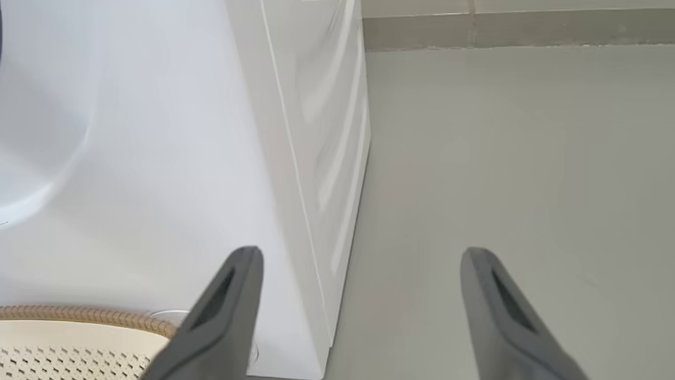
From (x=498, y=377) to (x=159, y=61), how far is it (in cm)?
25.5

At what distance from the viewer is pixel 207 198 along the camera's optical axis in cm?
34.6

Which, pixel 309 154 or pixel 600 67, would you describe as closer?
pixel 309 154

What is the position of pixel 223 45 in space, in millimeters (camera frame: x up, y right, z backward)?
(76, -61, -269)

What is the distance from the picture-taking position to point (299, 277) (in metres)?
0.40

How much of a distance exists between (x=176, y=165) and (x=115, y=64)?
7.2 cm

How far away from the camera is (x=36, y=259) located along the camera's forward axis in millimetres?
423

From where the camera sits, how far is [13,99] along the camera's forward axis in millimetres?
339

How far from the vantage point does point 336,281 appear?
55.6 centimetres

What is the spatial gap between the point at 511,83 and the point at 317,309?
688 mm

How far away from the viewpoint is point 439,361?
0.53 metres

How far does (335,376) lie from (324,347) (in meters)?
0.06

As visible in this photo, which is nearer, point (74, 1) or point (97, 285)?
point (74, 1)

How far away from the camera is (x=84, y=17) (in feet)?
0.94

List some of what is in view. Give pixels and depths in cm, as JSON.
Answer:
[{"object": "washing machine", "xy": [151, 68], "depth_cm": 28.5}]

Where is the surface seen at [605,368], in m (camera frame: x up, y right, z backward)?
(-0.186, 0.278, -0.503)

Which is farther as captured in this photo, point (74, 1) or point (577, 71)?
point (577, 71)

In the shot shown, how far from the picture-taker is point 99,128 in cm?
31.9
